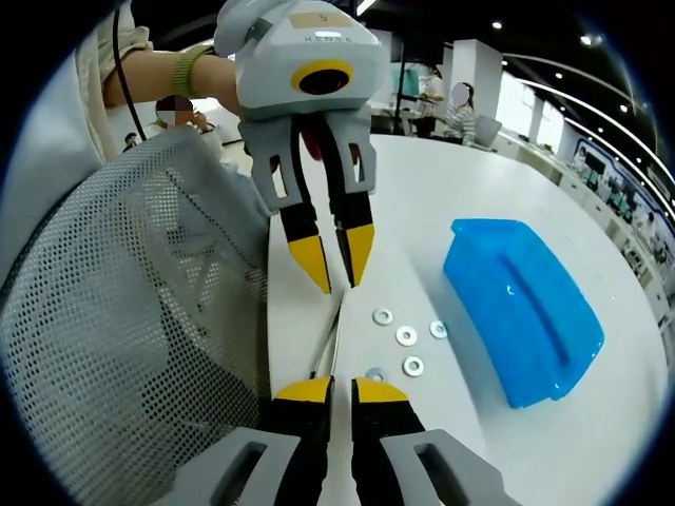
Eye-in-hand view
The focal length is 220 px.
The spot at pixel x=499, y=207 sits 32.0 cm from the camera.
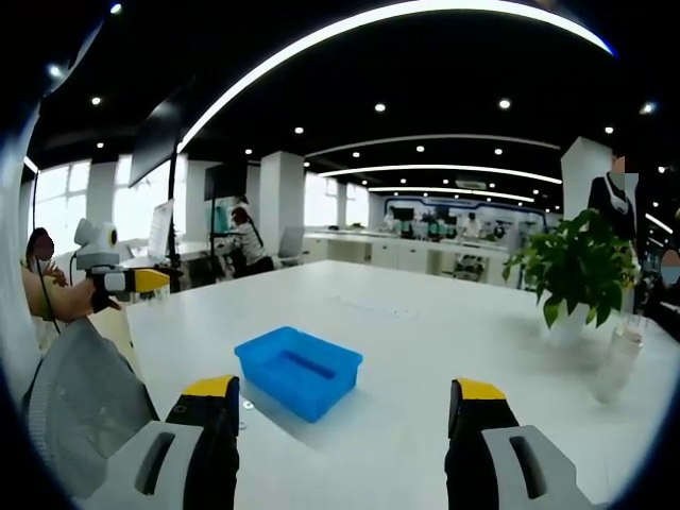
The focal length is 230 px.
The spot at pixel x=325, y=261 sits 137.1 cm from the camera.
